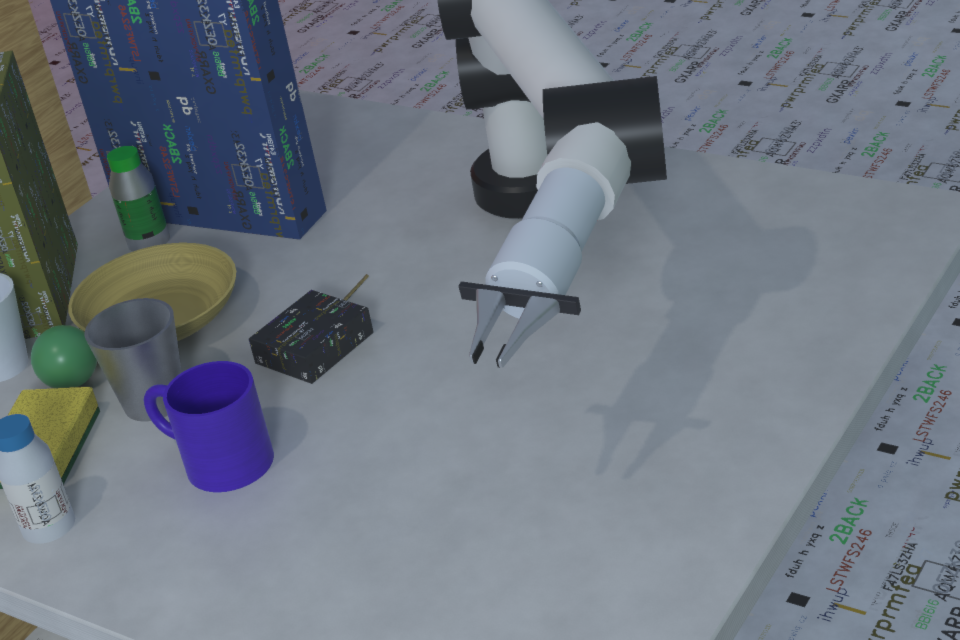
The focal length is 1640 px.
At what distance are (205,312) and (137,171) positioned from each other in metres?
0.217

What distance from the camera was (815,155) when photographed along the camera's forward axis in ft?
10.045

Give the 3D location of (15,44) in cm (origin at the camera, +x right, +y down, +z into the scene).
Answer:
(-58.5, -34.7, 207.1)

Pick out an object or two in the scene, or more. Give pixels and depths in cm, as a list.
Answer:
- cup [140,359]: 134.8 cm
- mug [218,436]: 126.9 cm

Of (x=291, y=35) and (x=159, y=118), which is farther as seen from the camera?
(x=291, y=35)

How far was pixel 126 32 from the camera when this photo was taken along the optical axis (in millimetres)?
1545

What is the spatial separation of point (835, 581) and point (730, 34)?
1.682 meters

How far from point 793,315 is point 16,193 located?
68.5 cm

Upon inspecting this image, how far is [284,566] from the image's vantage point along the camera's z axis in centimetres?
121.7

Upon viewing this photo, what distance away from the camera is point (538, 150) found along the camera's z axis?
61.51 inches

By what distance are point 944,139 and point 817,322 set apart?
5.906 ft

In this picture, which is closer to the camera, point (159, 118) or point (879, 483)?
point (159, 118)

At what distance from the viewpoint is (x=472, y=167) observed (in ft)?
5.270

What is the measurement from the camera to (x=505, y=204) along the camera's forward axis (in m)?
1.569

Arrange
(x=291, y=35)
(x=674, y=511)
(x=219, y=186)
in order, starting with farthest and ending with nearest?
(x=291, y=35)
(x=219, y=186)
(x=674, y=511)

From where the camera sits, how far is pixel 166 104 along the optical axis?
1.577 m

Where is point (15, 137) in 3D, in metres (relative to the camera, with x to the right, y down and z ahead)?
(-0.420, -0.165, 1.486)

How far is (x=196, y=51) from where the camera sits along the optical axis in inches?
59.92
